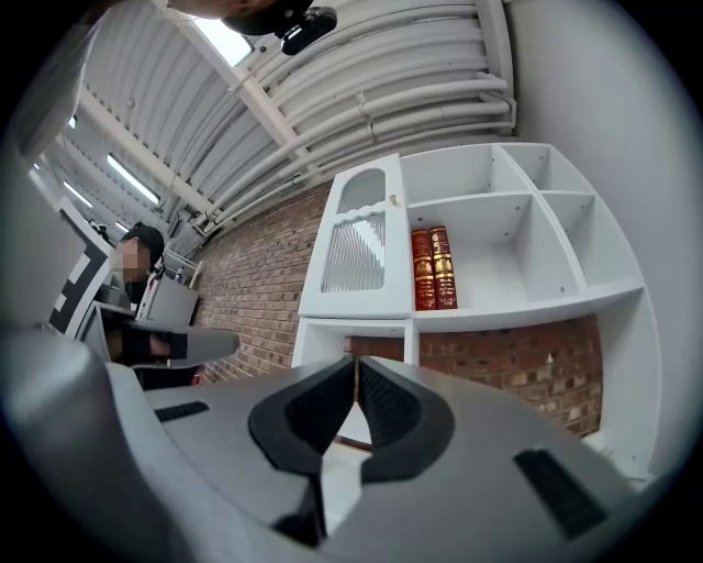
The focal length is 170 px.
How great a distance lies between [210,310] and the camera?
1.433 m

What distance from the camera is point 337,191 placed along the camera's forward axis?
2.054ft

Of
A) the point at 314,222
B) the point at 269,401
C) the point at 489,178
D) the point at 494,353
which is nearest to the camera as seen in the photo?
the point at 269,401

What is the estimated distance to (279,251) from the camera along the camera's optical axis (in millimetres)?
1236

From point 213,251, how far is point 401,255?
3.130 meters

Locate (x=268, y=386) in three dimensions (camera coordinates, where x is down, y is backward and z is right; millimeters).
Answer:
(47, -59, -37)

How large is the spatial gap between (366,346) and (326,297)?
332 mm

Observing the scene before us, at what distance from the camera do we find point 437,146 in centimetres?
101.6

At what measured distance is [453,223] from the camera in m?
0.476

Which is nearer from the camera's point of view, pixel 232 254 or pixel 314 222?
pixel 314 222

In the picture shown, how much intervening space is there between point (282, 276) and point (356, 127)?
1.260 meters

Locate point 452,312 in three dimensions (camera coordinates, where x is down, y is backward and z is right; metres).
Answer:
(0.073, -0.303, 0.197)

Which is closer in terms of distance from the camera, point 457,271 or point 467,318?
point 467,318

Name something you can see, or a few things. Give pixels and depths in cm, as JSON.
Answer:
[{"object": "door", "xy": [357, 254], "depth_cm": 44.7}]

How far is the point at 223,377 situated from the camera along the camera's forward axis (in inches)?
37.06

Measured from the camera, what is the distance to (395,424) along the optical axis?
2.42 inches

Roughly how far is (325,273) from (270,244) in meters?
1.131

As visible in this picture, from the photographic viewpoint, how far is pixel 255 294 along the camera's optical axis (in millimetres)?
1137
